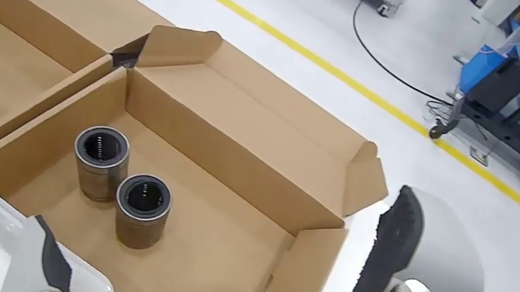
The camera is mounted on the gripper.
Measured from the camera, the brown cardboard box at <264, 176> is 40.5 cm away.
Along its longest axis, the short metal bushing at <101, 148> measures 8.3 cm.
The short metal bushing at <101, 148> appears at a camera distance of 35.2 cm.
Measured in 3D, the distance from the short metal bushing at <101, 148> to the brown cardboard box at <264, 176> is 18.8 cm.
